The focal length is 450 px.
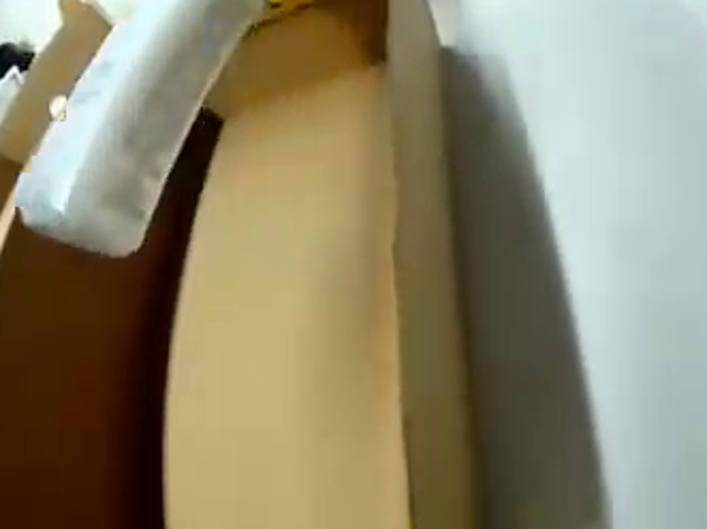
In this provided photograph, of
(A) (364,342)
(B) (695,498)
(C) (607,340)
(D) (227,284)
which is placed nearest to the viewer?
(B) (695,498)

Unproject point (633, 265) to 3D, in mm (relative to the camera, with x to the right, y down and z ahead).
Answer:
(90, -3, 128)

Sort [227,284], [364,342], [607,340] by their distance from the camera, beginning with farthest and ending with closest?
[227,284] > [364,342] > [607,340]

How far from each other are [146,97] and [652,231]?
0.515 ft

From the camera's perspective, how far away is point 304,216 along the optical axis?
0.19 metres

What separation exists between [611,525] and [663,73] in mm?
195

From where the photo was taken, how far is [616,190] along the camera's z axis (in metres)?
0.14

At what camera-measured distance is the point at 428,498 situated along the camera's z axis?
0.07m

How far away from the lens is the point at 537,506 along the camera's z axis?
10.7cm

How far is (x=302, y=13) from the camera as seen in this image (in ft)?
0.66

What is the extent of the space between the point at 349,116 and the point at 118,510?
205 millimetres

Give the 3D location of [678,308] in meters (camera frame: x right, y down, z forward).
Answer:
(0.101, 0.010, 0.115)

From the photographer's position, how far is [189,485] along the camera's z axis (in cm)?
16.2

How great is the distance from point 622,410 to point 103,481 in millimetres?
199

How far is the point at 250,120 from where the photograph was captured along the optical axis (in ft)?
0.83

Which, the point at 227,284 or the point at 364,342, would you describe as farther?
the point at 227,284

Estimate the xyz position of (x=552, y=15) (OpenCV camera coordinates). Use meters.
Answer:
(0.096, -0.146, 0.209)

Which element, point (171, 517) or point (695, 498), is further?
point (171, 517)

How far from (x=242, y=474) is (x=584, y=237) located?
0.15 meters

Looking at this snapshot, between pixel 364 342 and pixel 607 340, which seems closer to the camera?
pixel 607 340

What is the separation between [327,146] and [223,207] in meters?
0.06

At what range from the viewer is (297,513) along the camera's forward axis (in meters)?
0.14

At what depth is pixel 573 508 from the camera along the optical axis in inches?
4.03
